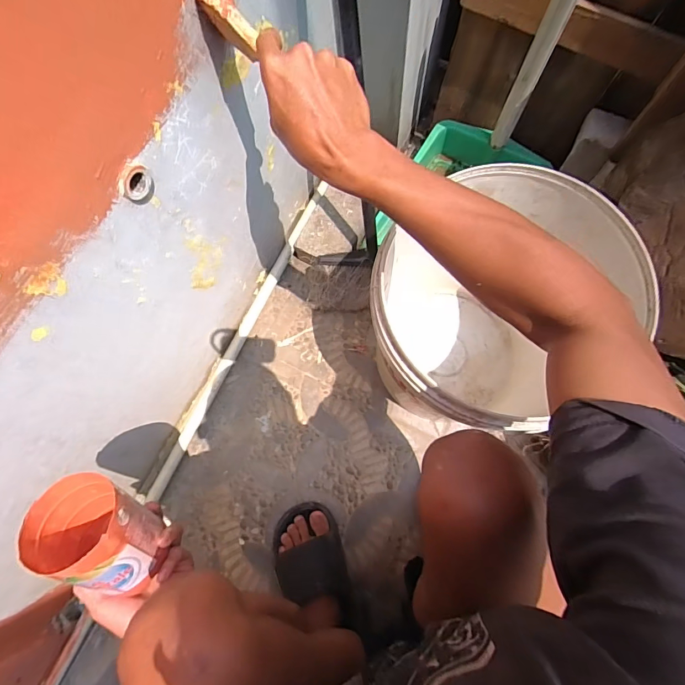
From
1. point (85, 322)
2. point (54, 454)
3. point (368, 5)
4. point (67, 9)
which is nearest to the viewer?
point (67, 9)

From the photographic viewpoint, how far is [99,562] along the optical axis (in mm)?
356

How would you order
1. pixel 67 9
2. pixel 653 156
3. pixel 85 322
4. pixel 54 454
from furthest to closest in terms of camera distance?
pixel 653 156 → pixel 54 454 → pixel 85 322 → pixel 67 9

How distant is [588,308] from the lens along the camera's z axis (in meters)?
0.288

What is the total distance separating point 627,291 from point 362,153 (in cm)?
36.2

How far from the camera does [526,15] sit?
602mm

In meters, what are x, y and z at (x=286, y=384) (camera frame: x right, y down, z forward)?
(-0.110, 0.082, 0.788)

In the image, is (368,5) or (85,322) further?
(368,5)

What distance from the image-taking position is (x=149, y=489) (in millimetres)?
721

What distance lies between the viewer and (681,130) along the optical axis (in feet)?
1.652

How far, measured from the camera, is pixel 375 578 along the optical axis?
0.706 meters

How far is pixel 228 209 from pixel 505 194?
15.03 inches

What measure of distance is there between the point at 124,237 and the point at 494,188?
44.4 centimetres

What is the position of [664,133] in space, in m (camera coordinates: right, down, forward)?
(0.428, -0.278, 0.534)

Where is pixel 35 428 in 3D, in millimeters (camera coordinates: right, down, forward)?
(-329, 92, 431)

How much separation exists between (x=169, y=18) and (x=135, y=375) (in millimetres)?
409

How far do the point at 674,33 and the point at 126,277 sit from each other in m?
0.844

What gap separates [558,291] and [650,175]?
1.218 ft

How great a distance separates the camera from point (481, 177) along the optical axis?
495 millimetres

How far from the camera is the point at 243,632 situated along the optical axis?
0.306 metres

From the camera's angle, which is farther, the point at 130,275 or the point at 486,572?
the point at 130,275

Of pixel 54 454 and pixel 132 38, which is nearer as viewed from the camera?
pixel 132 38

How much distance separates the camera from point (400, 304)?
2.738ft
